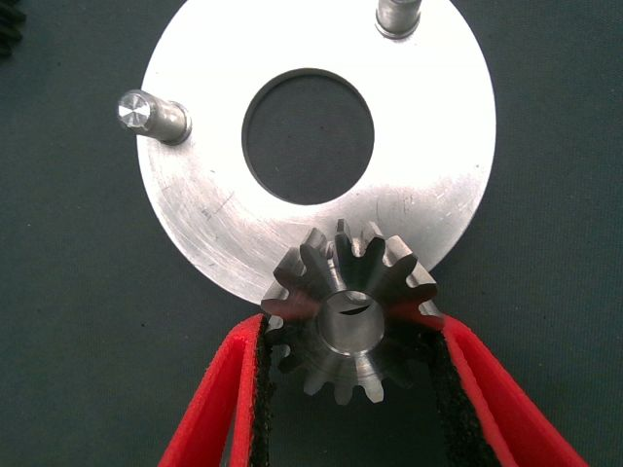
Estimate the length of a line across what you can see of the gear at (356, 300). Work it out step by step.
True size: about 4.4 cm
Opposite edges: (306, 392), (393, 236)
Size in the image = sqrt((393 - 306)^2 + (392 - 236)^2) = 179 px
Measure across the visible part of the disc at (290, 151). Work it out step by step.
True size: about 13.5 cm
Opposite edges: (138, 151), (493, 151)
Size in the image = 493 - 138 = 355 px
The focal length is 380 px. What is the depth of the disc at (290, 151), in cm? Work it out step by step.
Distance from the camera = focal length * true size / size in the image = 380 * 13.5 / 355 = 14.5 cm
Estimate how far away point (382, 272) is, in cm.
8.2
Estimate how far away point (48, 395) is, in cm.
17.3
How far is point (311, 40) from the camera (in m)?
0.136
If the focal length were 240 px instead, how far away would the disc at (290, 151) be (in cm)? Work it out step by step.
Distance from the camera = focal length * true size / size in the image = 240 * 13.5 / 355 = 9.1 cm
